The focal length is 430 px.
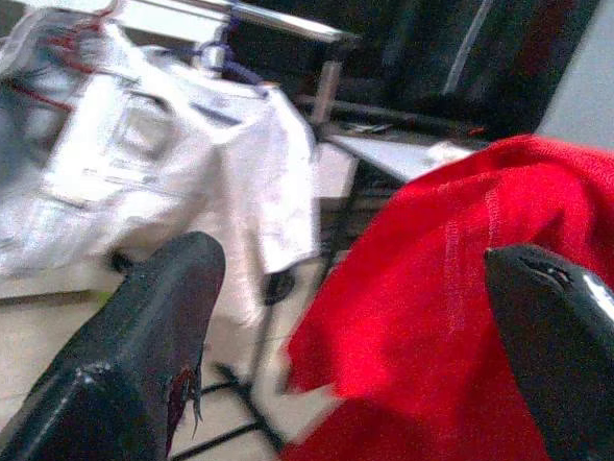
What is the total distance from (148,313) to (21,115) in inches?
24.13

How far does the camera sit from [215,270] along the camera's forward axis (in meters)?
0.10

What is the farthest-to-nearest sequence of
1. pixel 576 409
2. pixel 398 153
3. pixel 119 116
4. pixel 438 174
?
pixel 398 153
pixel 119 116
pixel 438 174
pixel 576 409

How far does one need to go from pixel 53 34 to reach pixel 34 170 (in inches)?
6.76

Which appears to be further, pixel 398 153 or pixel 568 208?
pixel 398 153

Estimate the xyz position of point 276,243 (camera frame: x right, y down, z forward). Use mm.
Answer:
(-44, 19, 617)

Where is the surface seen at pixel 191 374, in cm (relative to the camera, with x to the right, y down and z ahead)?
(-2.2, 2.8, 8.2)

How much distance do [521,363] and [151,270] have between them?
76 mm

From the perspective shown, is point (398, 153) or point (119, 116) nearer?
point (119, 116)

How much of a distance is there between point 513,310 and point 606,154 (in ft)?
0.33

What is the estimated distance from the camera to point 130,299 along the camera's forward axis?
0.07 meters

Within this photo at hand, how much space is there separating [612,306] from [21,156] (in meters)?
0.64

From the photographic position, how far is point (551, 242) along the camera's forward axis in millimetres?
142

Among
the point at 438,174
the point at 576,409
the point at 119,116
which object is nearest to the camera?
the point at 576,409

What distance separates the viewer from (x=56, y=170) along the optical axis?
0.47 meters

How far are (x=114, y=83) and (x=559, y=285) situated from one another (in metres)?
0.54

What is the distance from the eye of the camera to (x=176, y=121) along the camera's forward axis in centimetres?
50.8

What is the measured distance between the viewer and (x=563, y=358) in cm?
7.2

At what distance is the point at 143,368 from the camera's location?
0.06 meters

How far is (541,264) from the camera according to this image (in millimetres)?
80

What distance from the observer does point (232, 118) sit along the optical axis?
2.078ft

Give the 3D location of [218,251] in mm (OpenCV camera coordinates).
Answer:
(-21, 5, 100)
